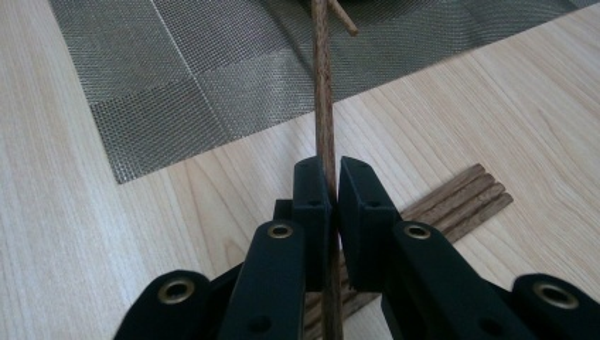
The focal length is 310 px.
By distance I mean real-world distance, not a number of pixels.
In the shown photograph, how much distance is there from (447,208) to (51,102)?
0.694ft

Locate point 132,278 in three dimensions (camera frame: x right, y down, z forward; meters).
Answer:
(-0.069, 0.045, 0.127)

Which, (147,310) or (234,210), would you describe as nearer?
(147,310)

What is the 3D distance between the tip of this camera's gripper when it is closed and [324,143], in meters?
0.016

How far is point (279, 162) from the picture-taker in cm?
16.2

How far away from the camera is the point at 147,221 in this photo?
0.453 feet

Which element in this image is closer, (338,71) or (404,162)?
(404,162)

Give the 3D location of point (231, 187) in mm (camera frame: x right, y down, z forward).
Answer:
(-33, 9, 152)

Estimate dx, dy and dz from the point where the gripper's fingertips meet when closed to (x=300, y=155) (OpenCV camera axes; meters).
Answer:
(-0.008, -0.014, 0.054)

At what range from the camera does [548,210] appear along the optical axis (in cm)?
17.6

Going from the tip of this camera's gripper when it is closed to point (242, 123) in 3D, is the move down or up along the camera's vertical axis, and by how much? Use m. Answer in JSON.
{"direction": "up", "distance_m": 0.032}

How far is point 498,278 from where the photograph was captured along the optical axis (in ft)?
0.500

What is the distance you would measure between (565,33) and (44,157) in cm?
38.8

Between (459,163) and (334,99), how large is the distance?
8.3 cm

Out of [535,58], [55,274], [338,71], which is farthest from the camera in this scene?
[535,58]

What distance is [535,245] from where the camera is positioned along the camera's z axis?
0.539 ft

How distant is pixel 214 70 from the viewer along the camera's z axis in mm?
184

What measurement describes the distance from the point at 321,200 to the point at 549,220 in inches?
6.56

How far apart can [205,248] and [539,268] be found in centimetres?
16.9

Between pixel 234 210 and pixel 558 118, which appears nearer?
pixel 234 210

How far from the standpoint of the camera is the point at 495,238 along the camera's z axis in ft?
0.532

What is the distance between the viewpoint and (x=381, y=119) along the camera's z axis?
18.7cm

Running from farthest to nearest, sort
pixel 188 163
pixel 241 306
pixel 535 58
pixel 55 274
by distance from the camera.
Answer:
1. pixel 535 58
2. pixel 188 163
3. pixel 55 274
4. pixel 241 306

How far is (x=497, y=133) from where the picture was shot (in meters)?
0.198

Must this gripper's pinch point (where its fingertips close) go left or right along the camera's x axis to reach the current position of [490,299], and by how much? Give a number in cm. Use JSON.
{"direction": "right", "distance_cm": 2.3}

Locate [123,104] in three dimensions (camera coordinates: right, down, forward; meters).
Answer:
(-0.094, -0.035, 0.163)
